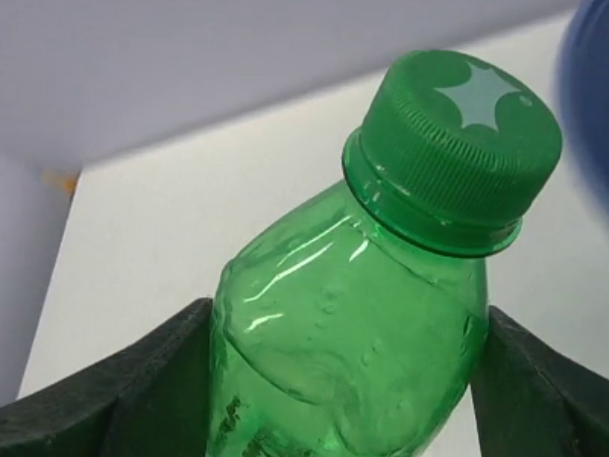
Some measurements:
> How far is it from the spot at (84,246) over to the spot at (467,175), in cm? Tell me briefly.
The segment joining the spot at (84,246) and the spot at (467,175) has a length of 84.1cm.
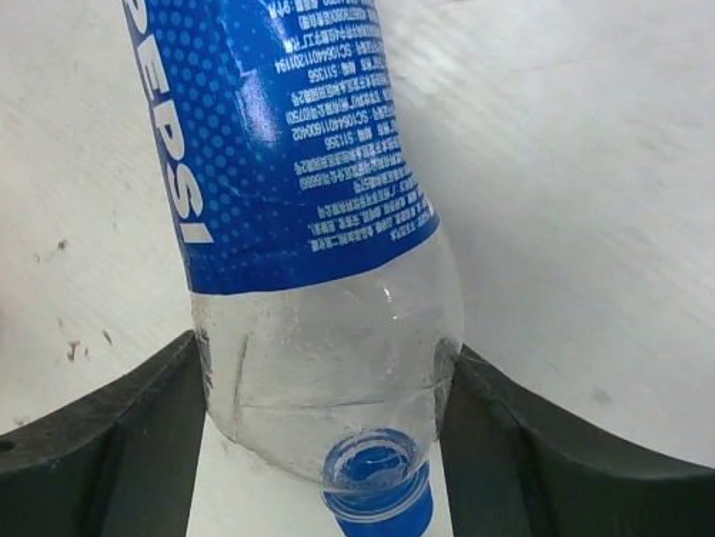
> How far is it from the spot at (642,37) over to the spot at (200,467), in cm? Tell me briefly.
The segment joining the spot at (642,37) and the spot at (200,467) has a length of 22.1cm.
